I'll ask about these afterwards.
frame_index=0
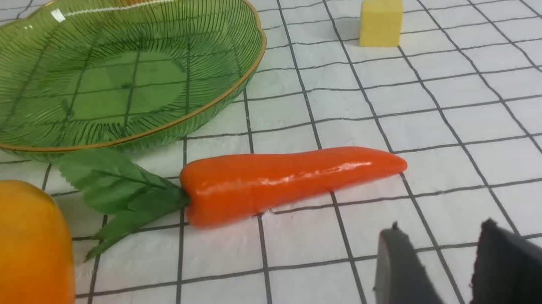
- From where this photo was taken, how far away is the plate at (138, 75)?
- about 41.7cm
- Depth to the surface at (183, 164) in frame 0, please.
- about 32.8cm
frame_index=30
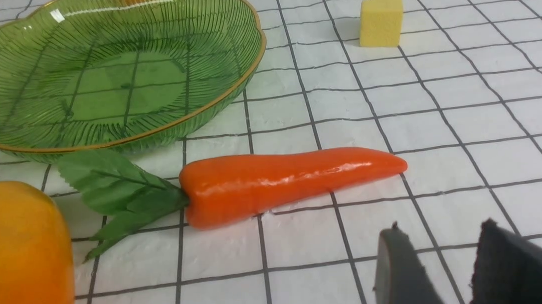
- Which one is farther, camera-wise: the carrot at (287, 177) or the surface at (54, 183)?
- the surface at (54, 183)
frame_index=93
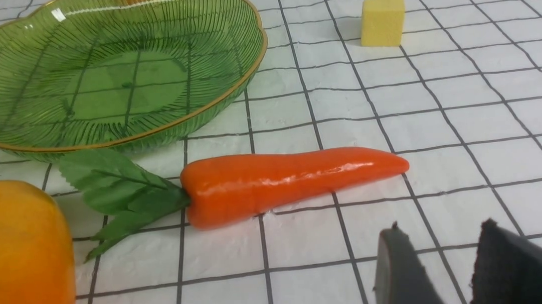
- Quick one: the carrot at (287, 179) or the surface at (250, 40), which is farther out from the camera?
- the surface at (250, 40)
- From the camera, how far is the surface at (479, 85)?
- about 37.2cm
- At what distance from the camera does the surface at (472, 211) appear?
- about 27.9cm
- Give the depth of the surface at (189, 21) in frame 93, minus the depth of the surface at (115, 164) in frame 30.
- 19.7cm
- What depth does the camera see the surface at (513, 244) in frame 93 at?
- about 9.9cm
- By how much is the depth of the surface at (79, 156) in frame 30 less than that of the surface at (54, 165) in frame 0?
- 8.8cm
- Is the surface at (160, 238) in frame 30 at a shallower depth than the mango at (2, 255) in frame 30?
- no
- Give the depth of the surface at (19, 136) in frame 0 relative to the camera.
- about 34.8cm
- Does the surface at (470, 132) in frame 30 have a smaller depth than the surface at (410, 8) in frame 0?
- yes
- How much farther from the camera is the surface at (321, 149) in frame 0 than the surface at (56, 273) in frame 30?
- 8.4cm
